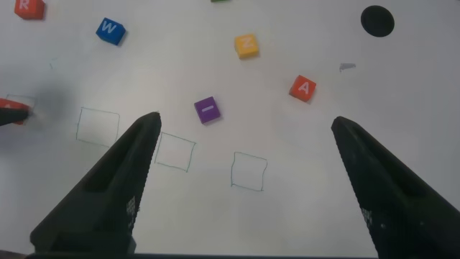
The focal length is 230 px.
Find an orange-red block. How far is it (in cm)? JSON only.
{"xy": [304, 86], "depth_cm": 35.2}
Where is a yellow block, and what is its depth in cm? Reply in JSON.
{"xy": [246, 47], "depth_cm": 35.5}
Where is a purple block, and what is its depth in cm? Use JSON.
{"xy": [206, 108], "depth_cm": 33.7}
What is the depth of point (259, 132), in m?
0.353
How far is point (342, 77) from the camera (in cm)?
37.5
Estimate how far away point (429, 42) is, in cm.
39.6
